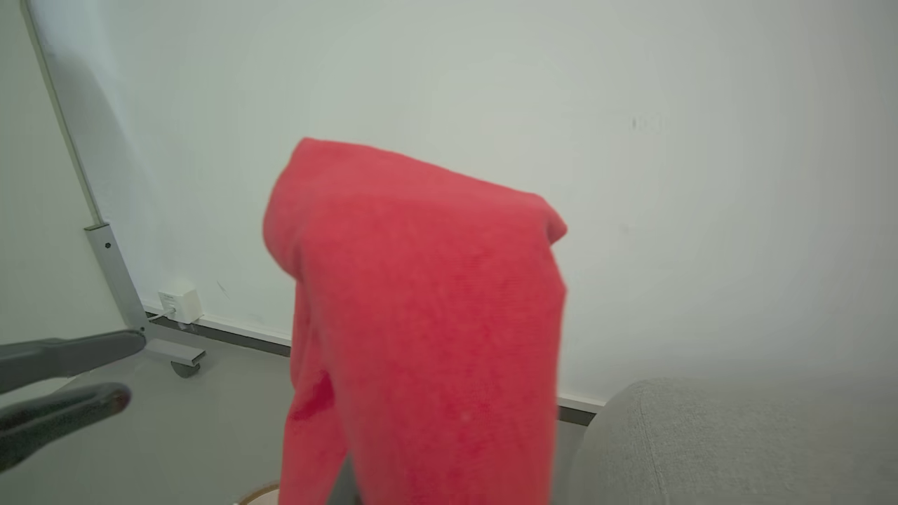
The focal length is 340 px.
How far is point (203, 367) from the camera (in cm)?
87.8
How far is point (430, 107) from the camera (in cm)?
55.5
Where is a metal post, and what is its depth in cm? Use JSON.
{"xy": [116, 280], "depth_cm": 75.9}
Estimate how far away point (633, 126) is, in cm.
48.4
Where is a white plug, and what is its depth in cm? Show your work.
Location: (179, 301)
Endpoints: (162, 308), (200, 306)
Span in the image = sqrt((200 - 162)^2 + (308 - 306)^2) = 38 px
Real span ≈ 9.8 cm
Depth = focal length * real span / span in the image = 340 * 9.8 / 38 = 87.7 cm
